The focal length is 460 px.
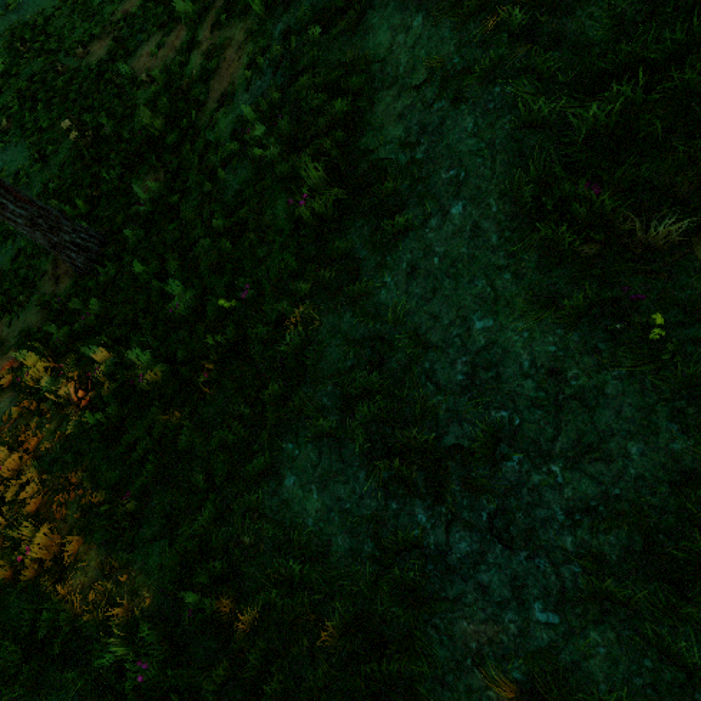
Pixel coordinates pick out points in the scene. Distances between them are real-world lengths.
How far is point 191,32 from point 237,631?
10.1 metres

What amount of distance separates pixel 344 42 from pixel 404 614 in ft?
17.3

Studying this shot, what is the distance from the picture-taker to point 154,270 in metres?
6.37

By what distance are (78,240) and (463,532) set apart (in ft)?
27.3

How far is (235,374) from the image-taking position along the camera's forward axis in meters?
4.63

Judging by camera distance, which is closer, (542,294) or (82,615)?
(542,294)

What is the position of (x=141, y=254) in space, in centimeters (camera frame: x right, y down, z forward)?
(-332, -151, 712)

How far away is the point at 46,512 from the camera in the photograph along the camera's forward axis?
4932mm

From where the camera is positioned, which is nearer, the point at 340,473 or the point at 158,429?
the point at 340,473

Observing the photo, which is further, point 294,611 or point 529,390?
point 294,611

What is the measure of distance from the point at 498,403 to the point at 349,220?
2145 mm

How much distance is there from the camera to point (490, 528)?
3.08 meters

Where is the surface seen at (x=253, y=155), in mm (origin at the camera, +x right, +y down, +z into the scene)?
(-1167, -2304, 5441)

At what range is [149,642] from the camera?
140 inches

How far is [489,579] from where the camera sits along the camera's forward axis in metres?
3.02

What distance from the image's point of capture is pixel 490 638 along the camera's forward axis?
9.68ft

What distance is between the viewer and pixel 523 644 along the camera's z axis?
2874 mm

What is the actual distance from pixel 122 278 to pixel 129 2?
11.8 metres

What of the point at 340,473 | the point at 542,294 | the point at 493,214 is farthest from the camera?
the point at 340,473

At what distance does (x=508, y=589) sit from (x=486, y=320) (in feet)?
5.86

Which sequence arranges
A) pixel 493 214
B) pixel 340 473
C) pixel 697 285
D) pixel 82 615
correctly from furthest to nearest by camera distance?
pixel 82 615, pixel 340 473, pixel 493 214, pixel 697 285

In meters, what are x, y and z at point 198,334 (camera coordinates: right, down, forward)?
(-1.74, -0.17, 5.15)

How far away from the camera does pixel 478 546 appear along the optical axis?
3.10m
